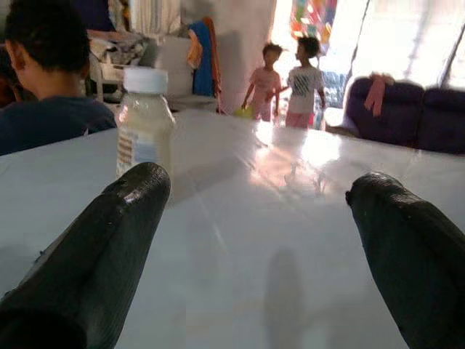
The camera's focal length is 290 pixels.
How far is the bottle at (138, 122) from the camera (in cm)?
27.5
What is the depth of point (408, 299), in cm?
7.1
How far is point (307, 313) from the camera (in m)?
0.210
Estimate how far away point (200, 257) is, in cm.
25.5
